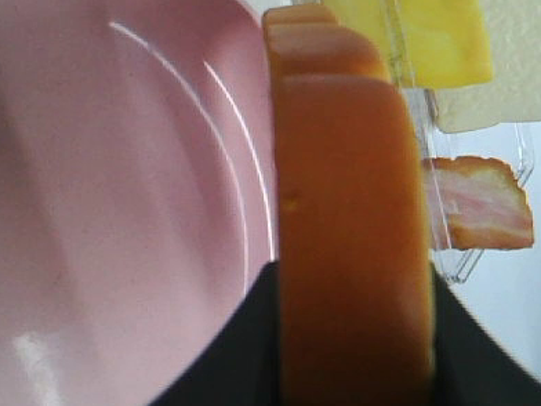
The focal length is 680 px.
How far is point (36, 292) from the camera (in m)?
0.19
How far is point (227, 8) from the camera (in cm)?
21.7
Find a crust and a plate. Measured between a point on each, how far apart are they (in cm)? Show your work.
Crust: at (347, 229), depth ~ 8.0 cm
Plate: at (69, 174), depth ~ 19.6 cm
Offset across the image ~ 7.9 cm
Depth offset = 19.6 - 8.0 = 11.6 cm
Straight-line distance = sqrt(offset across the image**2 + depth offset**2) = sqrt(7.9**2 + 11.6**2) = 14.0 cm
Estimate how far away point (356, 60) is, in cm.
10.6
